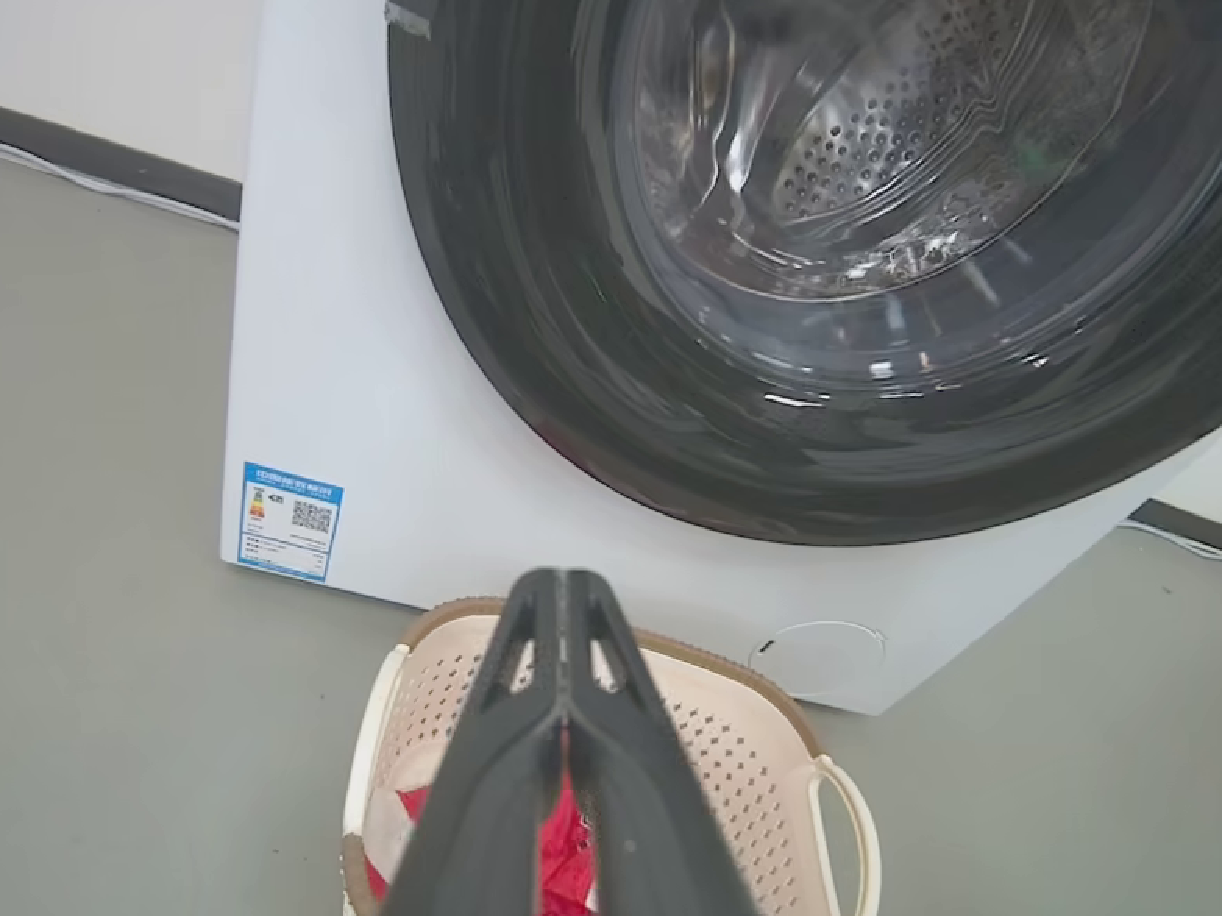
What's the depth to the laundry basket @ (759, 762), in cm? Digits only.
54.1
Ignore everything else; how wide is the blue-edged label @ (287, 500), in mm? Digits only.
68
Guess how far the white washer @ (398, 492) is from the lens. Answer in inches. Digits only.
21.4
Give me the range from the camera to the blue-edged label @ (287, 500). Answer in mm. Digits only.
558
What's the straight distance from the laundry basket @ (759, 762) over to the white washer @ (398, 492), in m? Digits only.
0.319
